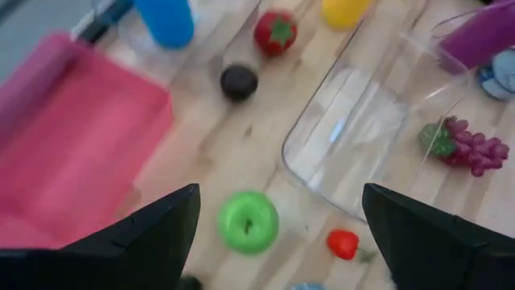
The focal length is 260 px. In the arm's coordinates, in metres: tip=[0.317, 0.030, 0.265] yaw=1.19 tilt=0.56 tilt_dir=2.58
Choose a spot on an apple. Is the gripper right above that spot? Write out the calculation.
Apple: at (247, 221)
Where the gripper would land: (249, 198)
Offset right in the picture ≈ -0.002 m
Offset up in the picture ≈ -0.028 m
Picture right, in the arm's axes = (cos(yaw), sin(yaw)) = (cos(1.19), sin(1.19)) = (0.372, 0.928)
Picture up, in the arm's axes = (-sin(yaw), cos(yaw)) = (-0.928, 0.372)
Move = offset right · picture right + offset up · picture up = -0.002 · (0.372, 0.928) + (-0.028) · (-0.928, 0.372) = (0.025, -0.012) m
New position = tip + move = (0.317, 0.030) + (0.025, -0.012) = (0.342, 0.018) m
Distance to move = √(0.025² + (-0.012)²) = 0.028 m
Lined up (within 0.02 m)? 0.028 ≥ 0.02, so no
